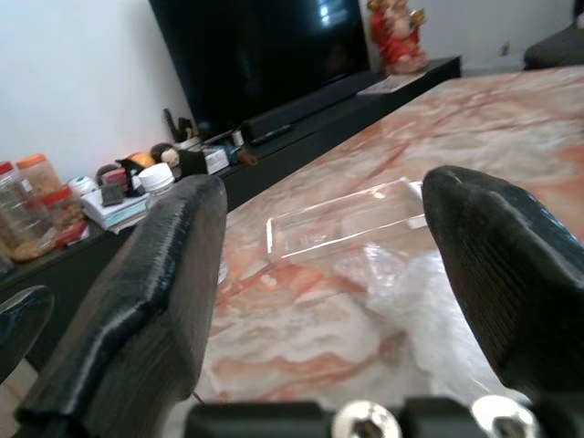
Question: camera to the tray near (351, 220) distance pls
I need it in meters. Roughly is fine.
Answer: About 0.41m.

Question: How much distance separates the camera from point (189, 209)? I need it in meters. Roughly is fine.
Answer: About 0.07m.

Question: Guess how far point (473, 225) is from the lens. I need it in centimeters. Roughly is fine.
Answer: About 7cm.

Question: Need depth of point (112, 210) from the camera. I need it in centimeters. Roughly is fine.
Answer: About 101cm.

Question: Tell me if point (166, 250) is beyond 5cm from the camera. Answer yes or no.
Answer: Yes.

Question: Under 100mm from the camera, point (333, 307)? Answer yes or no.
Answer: No.

